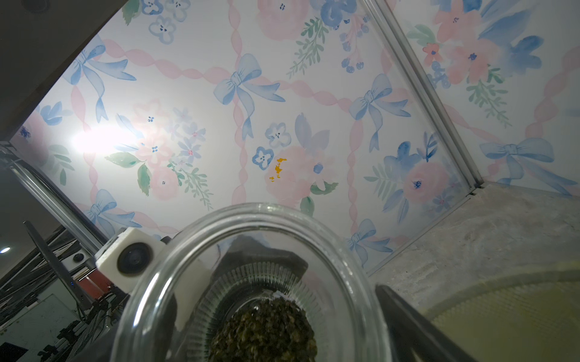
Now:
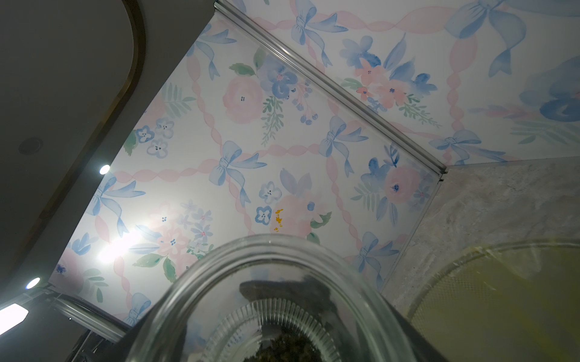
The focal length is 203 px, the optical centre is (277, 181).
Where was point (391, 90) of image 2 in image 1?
[472, 56]
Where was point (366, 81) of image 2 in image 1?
[444, 35]
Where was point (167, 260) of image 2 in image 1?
[143, 166]
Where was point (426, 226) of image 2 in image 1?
[437, 235]
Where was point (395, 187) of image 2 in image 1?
[417, 184]
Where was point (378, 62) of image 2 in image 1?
[476, 5]
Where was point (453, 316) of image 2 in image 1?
[488, 346]
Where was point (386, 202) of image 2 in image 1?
[401, 196]
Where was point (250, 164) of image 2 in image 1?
[266, 93]
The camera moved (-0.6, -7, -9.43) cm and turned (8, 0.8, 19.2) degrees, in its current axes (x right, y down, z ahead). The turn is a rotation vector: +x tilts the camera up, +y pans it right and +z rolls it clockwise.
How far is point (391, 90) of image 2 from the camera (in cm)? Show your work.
In image 1: (472, 56)
Lens distortion: small, but non-square pixels can throw off triangulation
Depth by eye ≈ 58.1 cm
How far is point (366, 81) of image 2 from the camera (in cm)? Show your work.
In image 1: (444, 35)
Lens distortion: small, but non-square pixels can throw off triangulation
Depth by eye ≈ 60.5 cm
